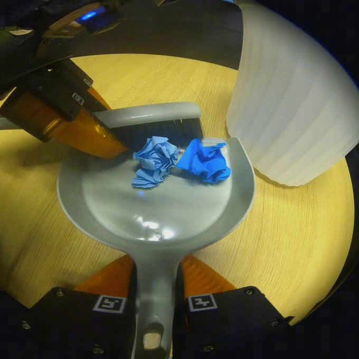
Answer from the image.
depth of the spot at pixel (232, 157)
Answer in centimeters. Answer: 18.5
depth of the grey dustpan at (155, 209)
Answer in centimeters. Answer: 16.2
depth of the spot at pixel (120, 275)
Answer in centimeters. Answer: 9.3
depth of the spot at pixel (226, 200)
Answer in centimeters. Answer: 17.0
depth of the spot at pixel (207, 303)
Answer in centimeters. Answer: 6.4
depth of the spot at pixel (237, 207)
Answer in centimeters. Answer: 15.4
